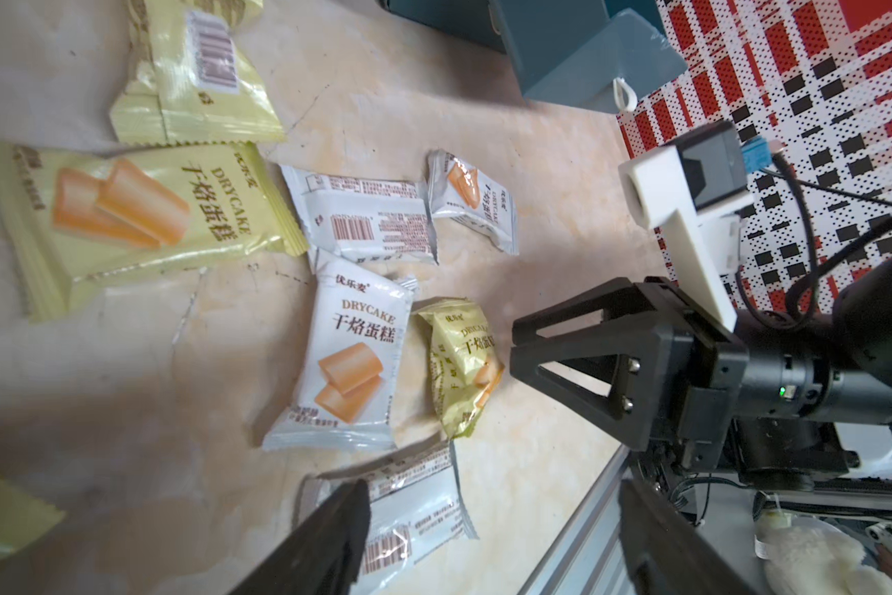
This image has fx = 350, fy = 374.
Prompt: How far in front of the end effector tip, along its axis, is the yellow cookie packet at (195, 97)? Report lengths in centimetres.
Response: The yellow cookie packet at (195, 97) is 9.2 cm ahead.

Prompt: To point the jaws dead-on at the yellow cookie packet at (195, 97), how much should they move horizontally and vertically in the gripper's own frame? Report lengths in centimetres.
Response: Correction is 11.6 cm left and 9.5 cm up.

